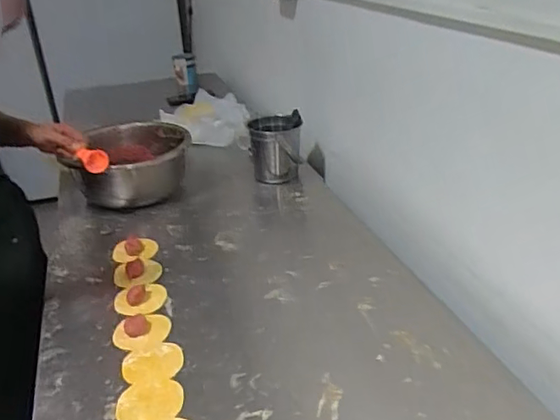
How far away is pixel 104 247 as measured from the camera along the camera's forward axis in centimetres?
104.2

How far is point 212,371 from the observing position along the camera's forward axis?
725 mm

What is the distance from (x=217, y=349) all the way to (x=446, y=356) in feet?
1.049

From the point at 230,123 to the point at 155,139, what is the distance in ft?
0.731

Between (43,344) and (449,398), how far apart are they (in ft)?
1.902

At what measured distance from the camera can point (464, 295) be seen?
1.019m

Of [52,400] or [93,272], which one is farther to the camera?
[93,272]

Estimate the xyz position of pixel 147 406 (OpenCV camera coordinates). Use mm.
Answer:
(-165, 246, 671)

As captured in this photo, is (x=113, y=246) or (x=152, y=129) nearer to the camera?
(x=113, y=246)

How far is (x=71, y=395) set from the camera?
697 mm

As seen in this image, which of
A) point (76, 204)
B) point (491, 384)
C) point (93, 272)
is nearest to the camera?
point (491, 384)

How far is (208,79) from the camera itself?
1874 mm

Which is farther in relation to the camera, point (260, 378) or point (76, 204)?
point (76, 204)

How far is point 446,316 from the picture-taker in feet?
2.565

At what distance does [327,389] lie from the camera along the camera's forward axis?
2.239 ft

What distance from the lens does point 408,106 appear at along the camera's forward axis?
1032 millimetres

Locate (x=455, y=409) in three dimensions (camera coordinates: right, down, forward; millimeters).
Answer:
(214, 243, 646)

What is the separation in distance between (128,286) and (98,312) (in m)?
0.068

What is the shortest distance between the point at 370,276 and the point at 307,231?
195 mm

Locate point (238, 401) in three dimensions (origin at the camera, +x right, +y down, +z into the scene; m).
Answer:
(-0.052, 0.242, 0.674)

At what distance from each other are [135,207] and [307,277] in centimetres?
45.1

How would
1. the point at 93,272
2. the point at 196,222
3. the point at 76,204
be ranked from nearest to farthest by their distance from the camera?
1. the point at 93,272
2. the point at 196,222
3. the point at 76,204

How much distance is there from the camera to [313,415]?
646mm
